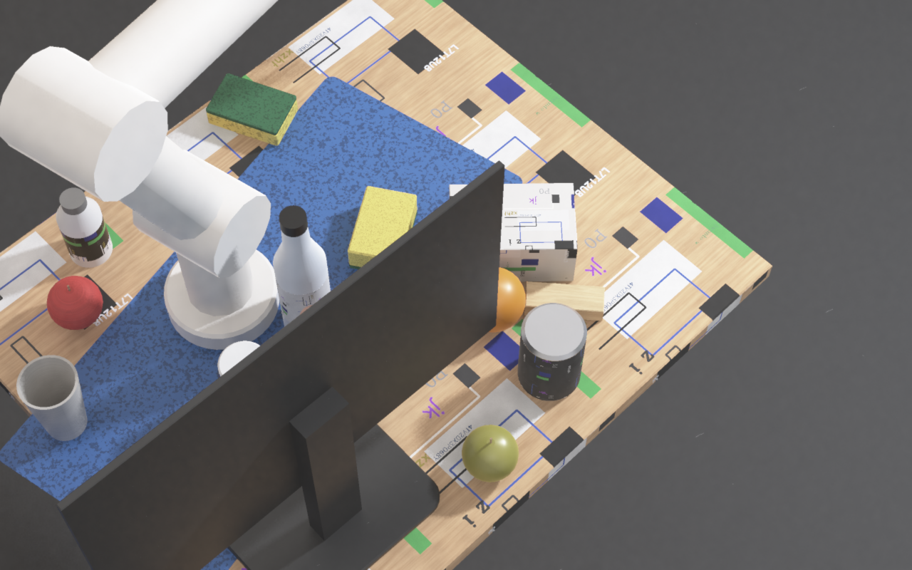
What depth would a depth sensor at the camera report for the monitor seen at (306,420)? No need to be exact.
Answer: 1.5 m.
What depth would a depth sensor at the camera report for the bottle seen at (298,265)? No need to be exact.
Answer: 1.8 m.
What depth would a depth sensor at the camera report for the surface at (851,389)? No need to be exact.
Answer: 2.8 m.
What depth would a depth sensor at the camera report for the sponge seen at (380,223)? No need to be exact.
Answer: 1.9 m.
What depth would a depth sensor at the camera report for the surface at (276,117)? No need to be exact.
Answer: 2.0 m.
What depth would a depth sensor at the camera report for the can seen at (551,351)? No need to be exact.
Answer: 1.8 m.
